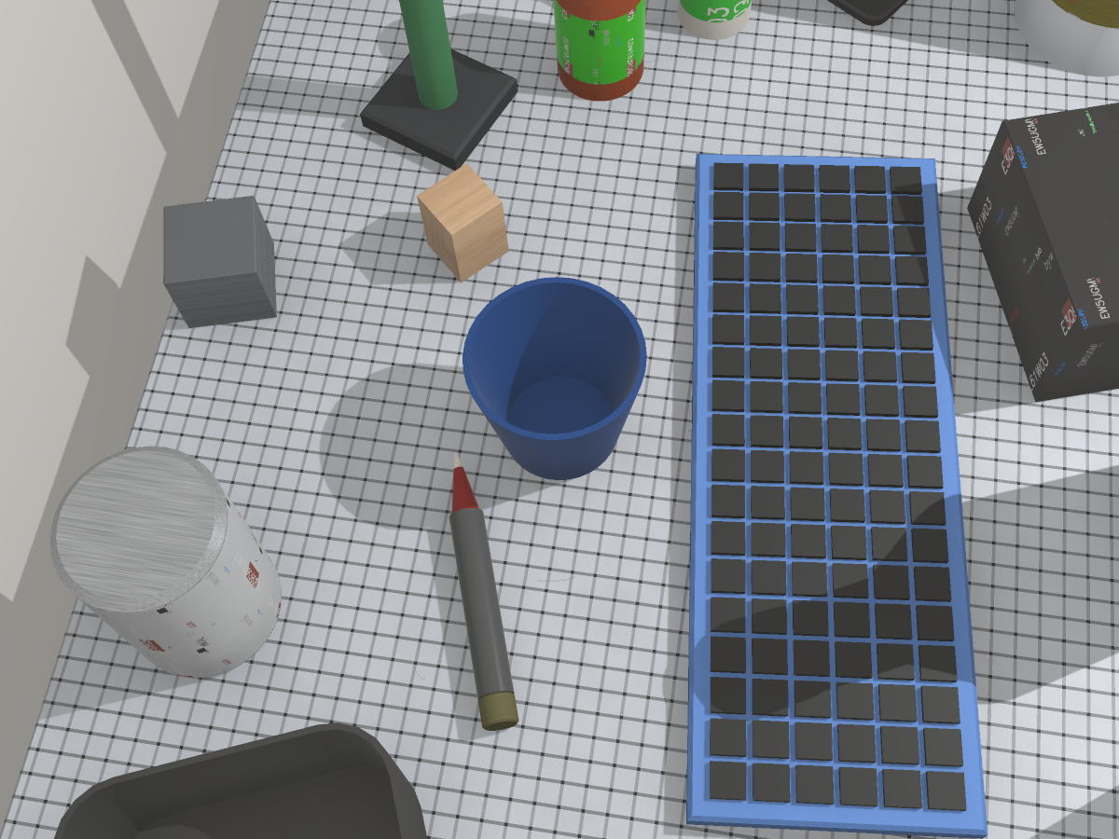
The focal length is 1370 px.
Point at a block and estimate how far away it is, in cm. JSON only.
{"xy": [463, 222], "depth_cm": 69.9}
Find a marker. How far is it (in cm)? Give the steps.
Position in the image: (481, 607)
Edges: (455, 453), (501, 729)
Size in pixels = √((501 - 455)² + (729 - 453)²) = 280 px
Real size ≈ 14.1 cm
Depth = focal length · real size / size in pixels = 1370 · 14.1 / 280 = 69.0 cm
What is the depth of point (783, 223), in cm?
73.0
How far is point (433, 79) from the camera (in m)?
0.75
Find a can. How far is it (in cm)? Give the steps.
Position in the image: (166, 561)
Edges: (111, 628), (227, 496)
Size in pixels = √((227 - 111)² + (628 - 496)²) = 176 px
Real size ≈ 7.3 cm
Depth = focal length · real size / size in pixels = 1370 · 7.3 / 176 = 56.8 cm
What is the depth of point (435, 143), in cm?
76.1
